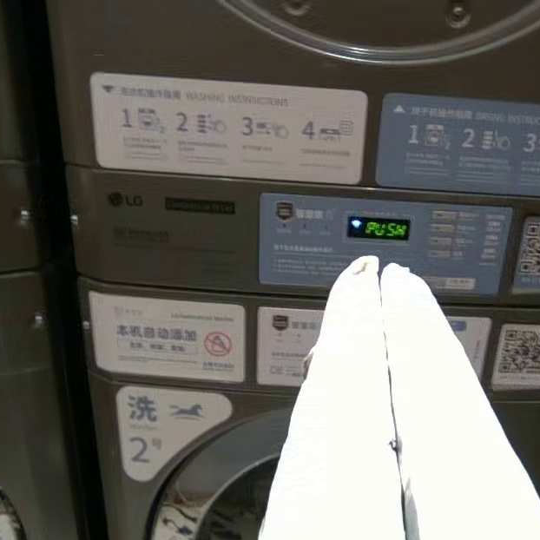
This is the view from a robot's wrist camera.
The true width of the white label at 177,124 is 9.3 cm.
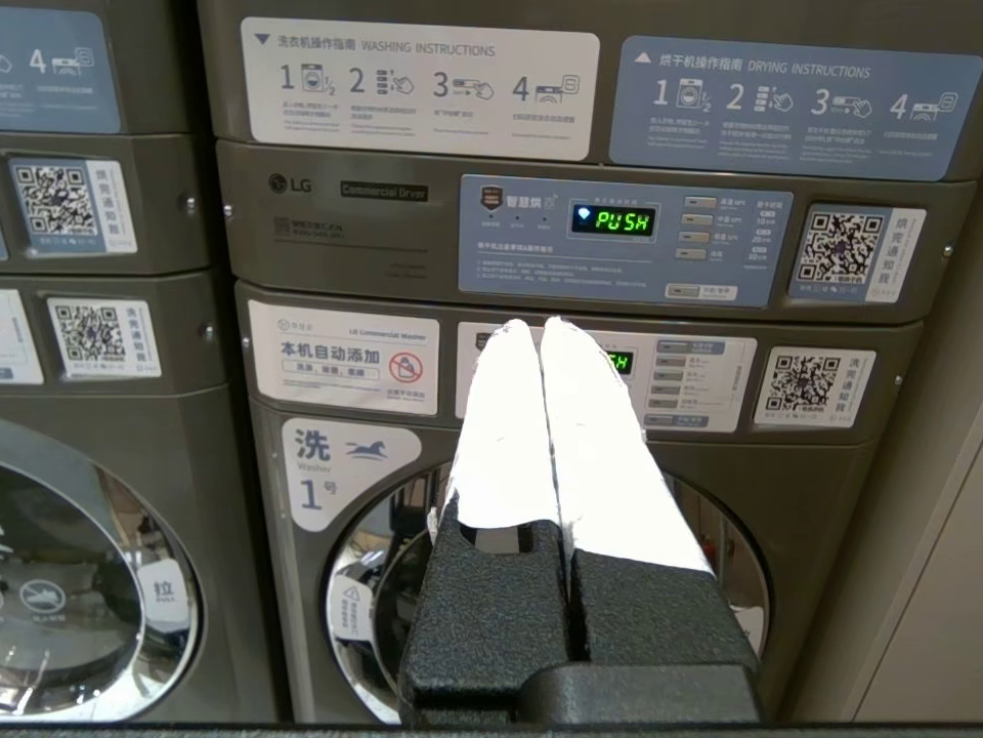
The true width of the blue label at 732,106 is 9.5 cm.
